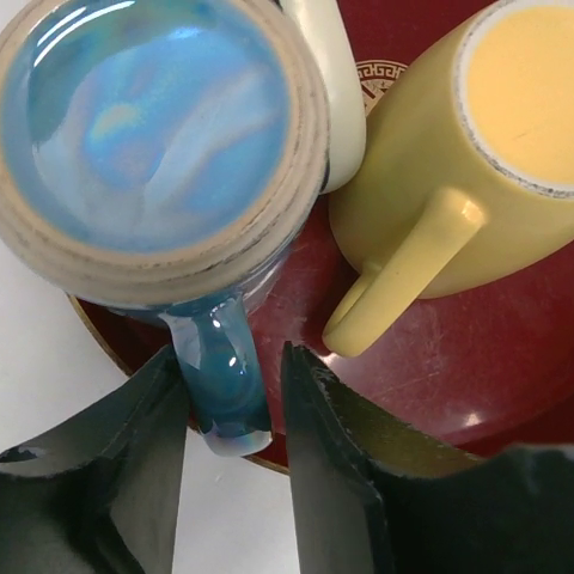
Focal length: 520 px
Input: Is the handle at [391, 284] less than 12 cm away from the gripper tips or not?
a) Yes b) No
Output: a
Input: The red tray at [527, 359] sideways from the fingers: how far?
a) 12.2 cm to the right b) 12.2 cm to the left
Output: a
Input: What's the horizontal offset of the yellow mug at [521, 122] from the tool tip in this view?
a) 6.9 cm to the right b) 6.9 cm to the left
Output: a
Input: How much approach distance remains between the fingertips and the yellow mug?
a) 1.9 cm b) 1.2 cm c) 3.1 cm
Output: c
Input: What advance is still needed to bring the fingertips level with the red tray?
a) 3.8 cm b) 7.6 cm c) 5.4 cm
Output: a
